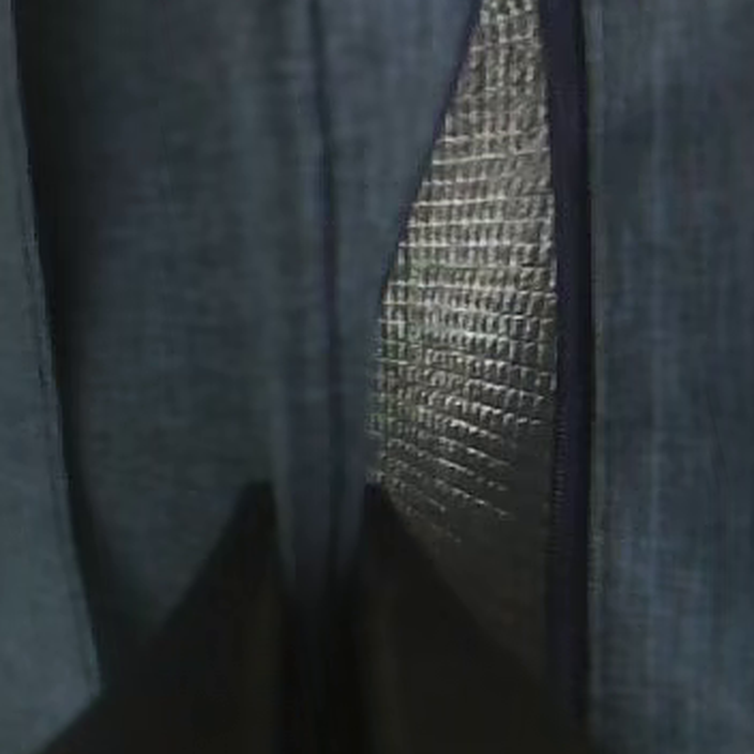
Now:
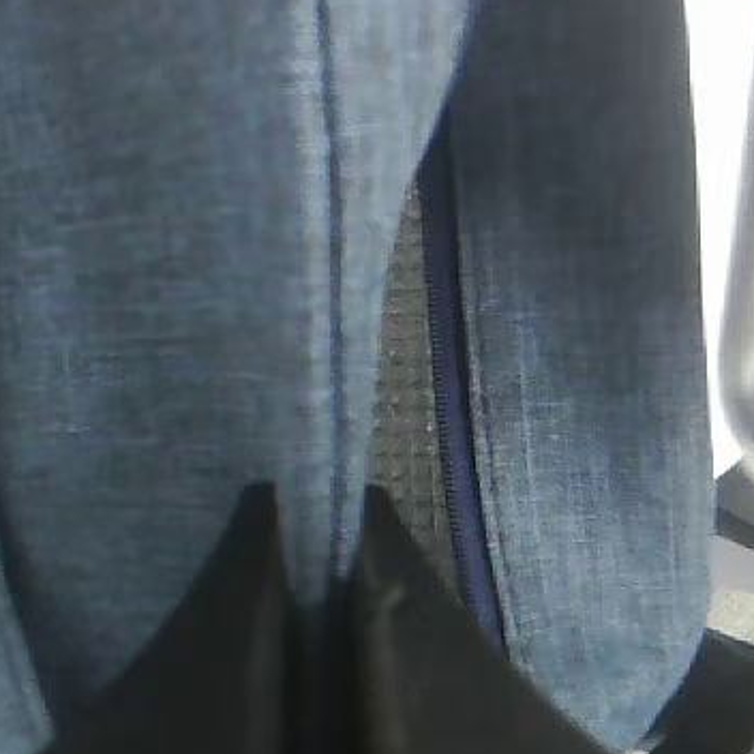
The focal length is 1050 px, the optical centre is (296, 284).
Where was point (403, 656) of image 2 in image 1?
on the gripper
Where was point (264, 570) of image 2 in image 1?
on the gripper
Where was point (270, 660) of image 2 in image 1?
on the gripper
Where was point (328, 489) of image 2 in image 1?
moved
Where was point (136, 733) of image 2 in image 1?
on the gripper
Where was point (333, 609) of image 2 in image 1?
on the gripper
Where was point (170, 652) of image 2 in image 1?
on the gripper
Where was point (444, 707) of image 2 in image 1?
on the gripper
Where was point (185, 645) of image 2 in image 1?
on the gripper
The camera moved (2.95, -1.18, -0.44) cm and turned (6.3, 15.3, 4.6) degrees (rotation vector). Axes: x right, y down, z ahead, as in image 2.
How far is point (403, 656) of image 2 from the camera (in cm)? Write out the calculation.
Match in image 1: it moves with the camera, so can't triangulate
Depth ≈ 8.3 cm
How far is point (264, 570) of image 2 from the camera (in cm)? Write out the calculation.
Match in image 1: it moves with the camera, so can't triangulate
Depth ≈ 9.6 cm
